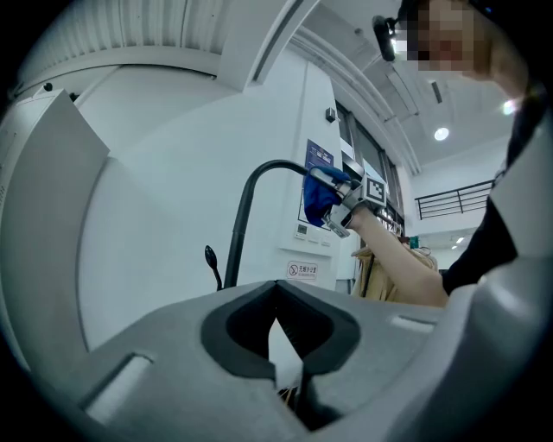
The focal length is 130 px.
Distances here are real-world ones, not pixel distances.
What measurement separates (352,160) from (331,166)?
1.029 metres

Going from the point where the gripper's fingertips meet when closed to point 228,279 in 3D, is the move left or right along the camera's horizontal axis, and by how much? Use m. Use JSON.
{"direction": "left", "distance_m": 0.095}

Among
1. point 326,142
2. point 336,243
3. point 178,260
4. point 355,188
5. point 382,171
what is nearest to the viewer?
point 355,188

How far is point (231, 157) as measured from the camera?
663 millimetres

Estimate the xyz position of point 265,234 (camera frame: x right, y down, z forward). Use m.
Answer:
(-0.060, 0.079, 0.703)

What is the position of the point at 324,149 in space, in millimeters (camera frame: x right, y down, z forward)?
(403, -594, 986)

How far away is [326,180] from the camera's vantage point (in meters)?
0.295

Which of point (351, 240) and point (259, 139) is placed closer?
point (259, 139)

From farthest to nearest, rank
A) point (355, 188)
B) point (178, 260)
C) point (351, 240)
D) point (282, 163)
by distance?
point (351, 240) → point (178, 260) → point (282, 163) → point (355, 188)

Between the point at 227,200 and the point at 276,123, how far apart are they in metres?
0.692

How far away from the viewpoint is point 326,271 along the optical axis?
0.869 meters

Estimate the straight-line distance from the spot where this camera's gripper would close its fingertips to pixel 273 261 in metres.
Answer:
0.623

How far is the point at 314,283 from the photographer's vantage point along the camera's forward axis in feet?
2.672

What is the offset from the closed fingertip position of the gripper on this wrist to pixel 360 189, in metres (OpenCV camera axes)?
(0.182, -0.122, 0.151)

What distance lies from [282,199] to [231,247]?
22.88 inches

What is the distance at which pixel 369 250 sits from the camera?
65.7cm

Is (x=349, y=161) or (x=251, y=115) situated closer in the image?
(x=251, y=115)

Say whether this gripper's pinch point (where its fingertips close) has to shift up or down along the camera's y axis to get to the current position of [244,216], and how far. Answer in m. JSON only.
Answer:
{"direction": "up", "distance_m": 0.061}

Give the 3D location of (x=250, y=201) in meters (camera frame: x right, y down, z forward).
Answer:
(-0.054, -0.037, 0.260)

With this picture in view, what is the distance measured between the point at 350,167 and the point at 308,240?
1431mm

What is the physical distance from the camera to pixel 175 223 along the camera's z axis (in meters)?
0.513

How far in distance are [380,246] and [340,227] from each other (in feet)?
0.349

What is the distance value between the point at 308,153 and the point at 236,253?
918 mm

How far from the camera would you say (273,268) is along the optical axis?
700 millimetres

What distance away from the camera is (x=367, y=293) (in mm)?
708

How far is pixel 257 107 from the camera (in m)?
0.779

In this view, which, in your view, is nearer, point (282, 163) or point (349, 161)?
point (282, 163)
